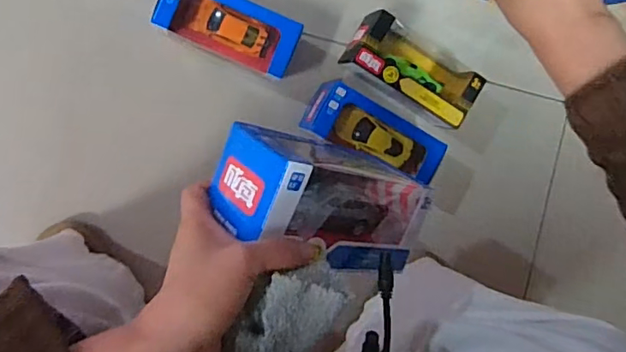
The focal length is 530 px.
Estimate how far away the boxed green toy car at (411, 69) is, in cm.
70.0
